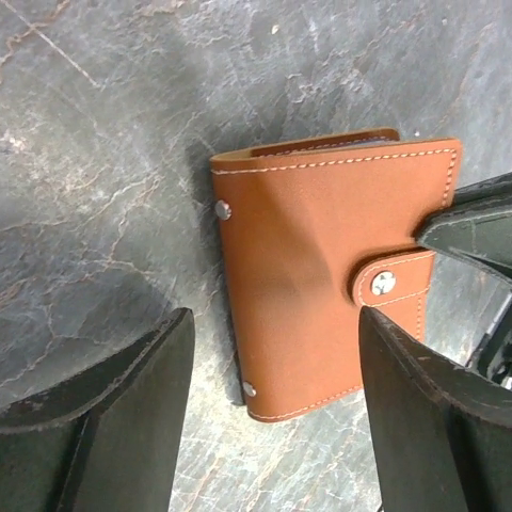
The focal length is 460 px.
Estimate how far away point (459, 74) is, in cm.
25.4
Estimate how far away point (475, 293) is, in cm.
35.1
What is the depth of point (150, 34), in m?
0.13
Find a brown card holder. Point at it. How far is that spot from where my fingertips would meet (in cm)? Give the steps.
Where the fingertips would meet: pixel (274, 315), depth ≈ 14.9 cm
Brown card holder: pixel (328, 197), depth ≈ 14.5 cm
Ahead = object depth − fingertip depth = 14.5 − 14.9 = -0.4 cm
Right of the fingertips ≈ 1.7 cm
Down from the fingertips ≈ -3.7 cm
Distance = √(ahead² + right² + down²) = √((-0.4)² + 1.7² + (-3.7)²) = 4.1 cm
